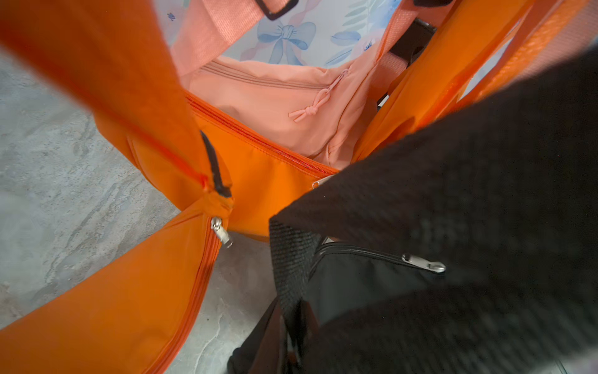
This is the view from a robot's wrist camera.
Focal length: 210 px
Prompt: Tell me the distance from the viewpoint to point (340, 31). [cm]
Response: 52.7 centimeters.

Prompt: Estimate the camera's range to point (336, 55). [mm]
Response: 586 millimeters.

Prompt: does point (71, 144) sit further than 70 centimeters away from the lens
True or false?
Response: False.

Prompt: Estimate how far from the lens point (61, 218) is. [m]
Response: 0.273 meters.

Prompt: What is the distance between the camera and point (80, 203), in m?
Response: 0.286 meters.

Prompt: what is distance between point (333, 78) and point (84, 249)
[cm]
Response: 38.1 centimeters.

